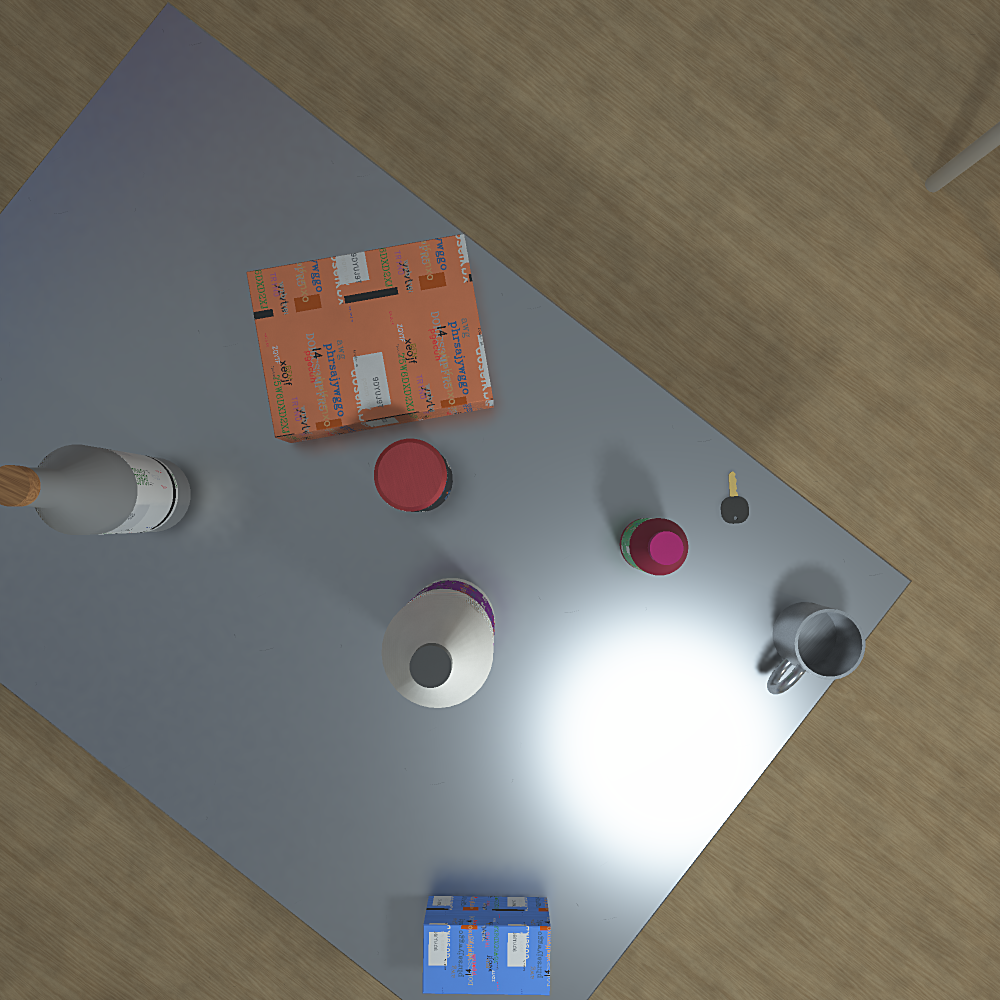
what is distance of the mug at [818, 644] to the camera
A: 1.987 meters
B: 1.016 meters
B

What distance separates the can at [412, 476] from the bottle at [654, 545]?
A: 0.225 meters
B: 0.394 meters
C: 0.689 meters
A

What's the spatial distance between the surface at [385, 996] and the surface at [315, 325]?
A: 2.061 meters
B: 1.263 meters
C: 0.774 meters
D: 3.363 meters
B

i need the depth for the surface at [315, 325]
A: 0.212 meters
B: 0.449 meters
C: 0.953 meters
D: 2.020 meters
C

How far would I have to move to get from the box at [370, 339] to the surface at [581, 387] in a straight line?
A: 0.395 meters
B: 0.125 meters
C: 0.222 meters
C

what is distance of the bottle at [654, 545] to the camera
A: 0.895 meters
B: 2.765 meters
C: 4.862 meters
D: 1.573 meters
A

Is the surface at [273, 317] nearer to the point the photo was taken from than the surface at [385, 996]?
A: Yes
B: No
A

Need the farther of the surface at [620, 293] and the can at [412, 476] from the camera.
A: the surface at [620, 293]
B: the can at [412, 476]
A

